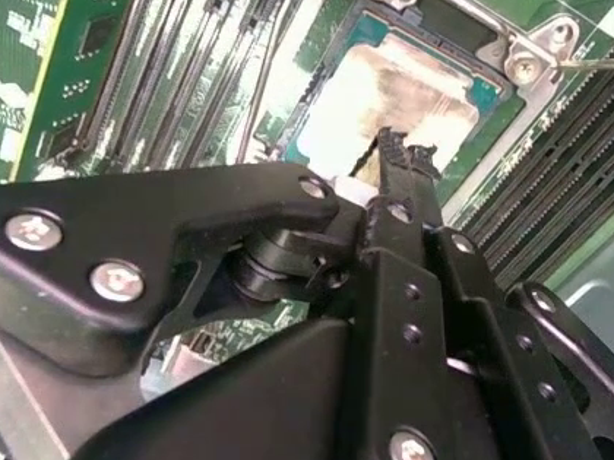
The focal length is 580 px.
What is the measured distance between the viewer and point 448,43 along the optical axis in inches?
6.11

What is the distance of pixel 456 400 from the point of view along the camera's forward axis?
0.084 metres

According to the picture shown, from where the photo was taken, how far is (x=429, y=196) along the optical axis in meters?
0.143

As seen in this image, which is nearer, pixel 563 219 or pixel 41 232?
pixel 41 232

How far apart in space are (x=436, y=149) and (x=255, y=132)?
0.179 ft

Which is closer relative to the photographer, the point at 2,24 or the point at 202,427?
the point at 202,427

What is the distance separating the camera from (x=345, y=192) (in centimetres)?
14.8

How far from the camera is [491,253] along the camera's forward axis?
19.8 cm

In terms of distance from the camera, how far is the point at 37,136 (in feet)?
0.499

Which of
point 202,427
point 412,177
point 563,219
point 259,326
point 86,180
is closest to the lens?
point 202,427

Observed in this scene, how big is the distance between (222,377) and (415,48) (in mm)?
114

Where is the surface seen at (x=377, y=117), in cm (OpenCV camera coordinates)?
(2.0, -3.2, 16.5)

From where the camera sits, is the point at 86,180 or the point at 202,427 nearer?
the point at 202,427

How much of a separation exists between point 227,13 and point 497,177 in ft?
0.312

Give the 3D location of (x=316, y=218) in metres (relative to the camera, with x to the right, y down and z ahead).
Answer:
(0.002, -0.002, 0.109)

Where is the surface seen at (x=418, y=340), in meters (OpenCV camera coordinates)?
(0.016, 0.016, 0.082)

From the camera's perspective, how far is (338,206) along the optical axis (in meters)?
0.116

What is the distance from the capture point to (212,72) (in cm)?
16.7

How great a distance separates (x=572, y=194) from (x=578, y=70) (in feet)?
0.139

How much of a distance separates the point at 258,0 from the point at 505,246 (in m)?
0.113

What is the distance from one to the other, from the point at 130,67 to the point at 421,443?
0.139 m

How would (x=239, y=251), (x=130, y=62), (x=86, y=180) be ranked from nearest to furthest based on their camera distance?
1. (x=86, y=180)
2. (x=239, y=251)
3. (x=130, y=62)

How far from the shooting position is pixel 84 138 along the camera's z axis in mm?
178
